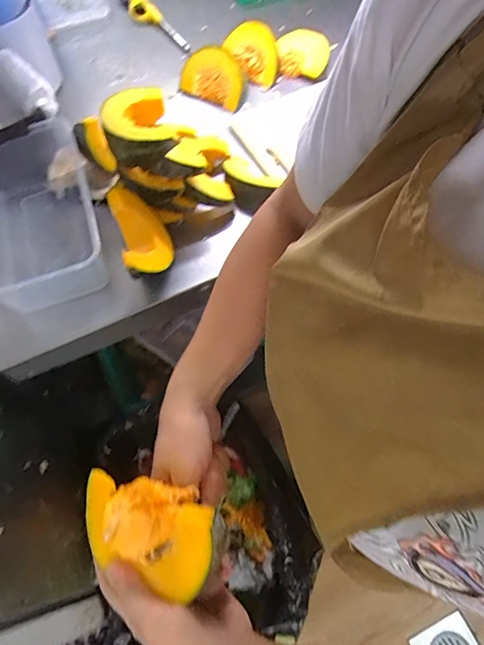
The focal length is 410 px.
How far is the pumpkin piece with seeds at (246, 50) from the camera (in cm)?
73.5
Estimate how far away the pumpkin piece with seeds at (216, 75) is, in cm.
71.1
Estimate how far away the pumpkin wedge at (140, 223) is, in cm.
52.4
